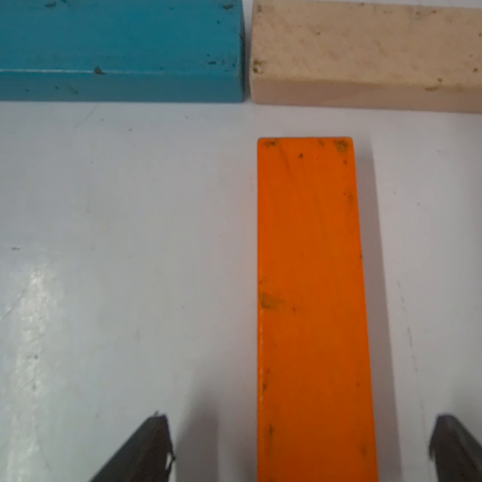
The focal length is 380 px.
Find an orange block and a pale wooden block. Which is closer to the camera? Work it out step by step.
Orange block: at (315, 409), depth ≈ 9.4 cm
Pale wooden block: at (338, 54), depth ≈ 12.1 cm
Depths: 9.4 < 12.1
Closer: orange block
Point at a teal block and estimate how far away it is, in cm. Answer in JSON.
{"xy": [33, 44], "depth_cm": 11.7}
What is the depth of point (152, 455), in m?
0.09
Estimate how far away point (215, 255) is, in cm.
11.6
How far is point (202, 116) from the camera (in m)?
0.13
